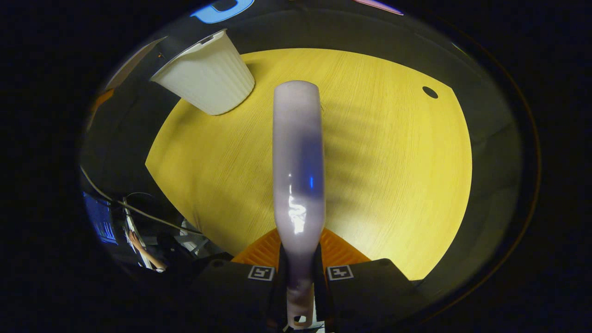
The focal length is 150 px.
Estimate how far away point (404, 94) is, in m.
0.196
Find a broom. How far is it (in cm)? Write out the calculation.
Location: (298, 170)
Edge pixels: (273, 207), (325, 205)
Span in the image = sqrt((325 - 273)^2 + (207 - 205)^2) = 52 px
Real span ≈ 3.4 cm
Depth = focal length * real span / span in the image = 150 * 3.4 / 52 = 9.8 cm
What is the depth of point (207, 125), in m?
0.248
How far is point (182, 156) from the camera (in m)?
0.248
